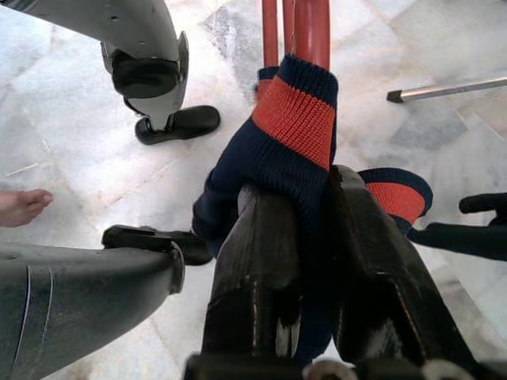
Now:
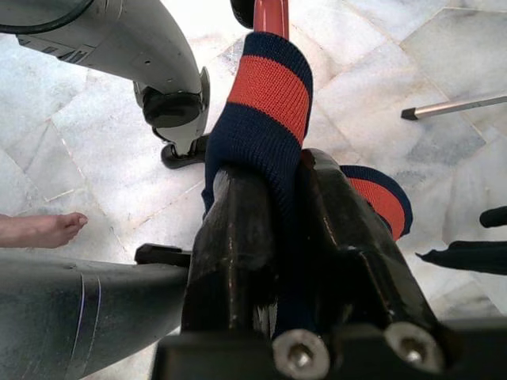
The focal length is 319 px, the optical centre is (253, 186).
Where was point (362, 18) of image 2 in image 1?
out of view
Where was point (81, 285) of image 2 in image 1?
[27, 278]
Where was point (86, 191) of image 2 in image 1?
[52, 166]
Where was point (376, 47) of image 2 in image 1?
[365, 24]
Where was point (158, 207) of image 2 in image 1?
[132, 184]
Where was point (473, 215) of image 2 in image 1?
[450, 200]
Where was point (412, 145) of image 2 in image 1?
[396, 128]
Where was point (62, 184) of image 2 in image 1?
[24, 157]
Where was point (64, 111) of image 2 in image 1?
[26, 76]
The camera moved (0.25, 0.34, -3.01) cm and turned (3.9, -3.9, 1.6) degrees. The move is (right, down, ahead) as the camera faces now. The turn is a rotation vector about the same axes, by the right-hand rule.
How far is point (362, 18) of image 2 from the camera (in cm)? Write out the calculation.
Same point in image 1: out of view, so can't triangulate
Estimated depth: about 84.6 cm
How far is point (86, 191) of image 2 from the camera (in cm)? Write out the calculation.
Same point in image 1: (52, 166)
Lens distortion: small
Corrected for the turn = (52, 166) rotated by (-3.9, 3.9, -1.6) degrees = (81, 193)
Shift in x = 81 - 86 = -5 px, too small to triangulate
Estimated depth: about 78.3 cm
